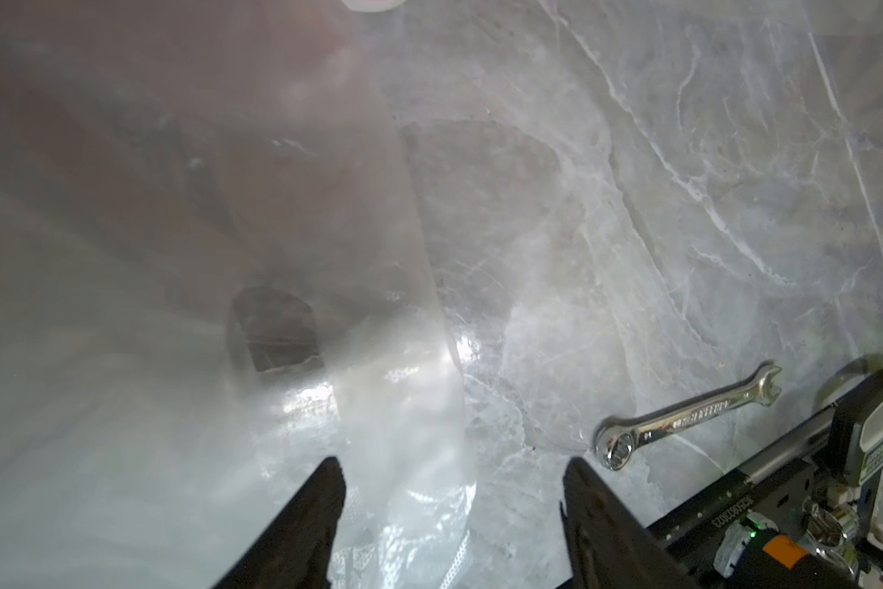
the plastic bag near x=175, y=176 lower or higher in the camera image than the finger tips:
higher
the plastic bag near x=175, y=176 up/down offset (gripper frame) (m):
up by 0.064
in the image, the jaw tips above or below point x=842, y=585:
above
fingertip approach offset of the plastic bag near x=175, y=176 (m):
0.048
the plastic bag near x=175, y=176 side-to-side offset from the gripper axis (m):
left by 0.084
